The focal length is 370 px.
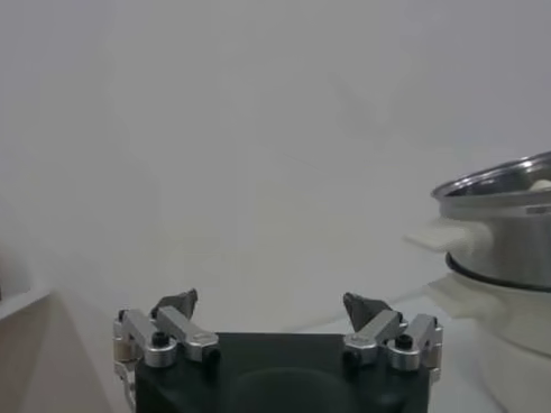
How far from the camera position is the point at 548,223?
0.26m

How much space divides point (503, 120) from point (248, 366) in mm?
720

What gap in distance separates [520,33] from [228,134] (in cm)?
54.7

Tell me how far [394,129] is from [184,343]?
0.61 m

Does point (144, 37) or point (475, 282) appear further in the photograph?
point (144, 37)

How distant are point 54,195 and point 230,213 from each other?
12.75 inches

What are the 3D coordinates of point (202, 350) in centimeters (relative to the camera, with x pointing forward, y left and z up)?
(14.1, 2.8, -5.6)

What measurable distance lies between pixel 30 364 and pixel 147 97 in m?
0.56

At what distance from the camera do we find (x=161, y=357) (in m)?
0.14

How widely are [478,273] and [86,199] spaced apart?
2.031 feet

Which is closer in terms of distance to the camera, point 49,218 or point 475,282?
point 475,282

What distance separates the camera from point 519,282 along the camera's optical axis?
28.8 cm

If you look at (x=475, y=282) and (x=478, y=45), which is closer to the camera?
(x=475, y=282)

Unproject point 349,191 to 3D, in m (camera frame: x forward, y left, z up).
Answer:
(0.676, -0.133, 0.027)

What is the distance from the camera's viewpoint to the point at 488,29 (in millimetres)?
665

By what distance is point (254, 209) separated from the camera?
26.38 inches

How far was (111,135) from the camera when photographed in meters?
0.64

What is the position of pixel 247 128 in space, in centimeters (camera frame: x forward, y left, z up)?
(65.4, 5.1, 13.8)

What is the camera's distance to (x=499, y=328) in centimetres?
31.7

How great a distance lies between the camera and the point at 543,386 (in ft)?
0.98

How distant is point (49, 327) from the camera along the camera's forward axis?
68.0 cm
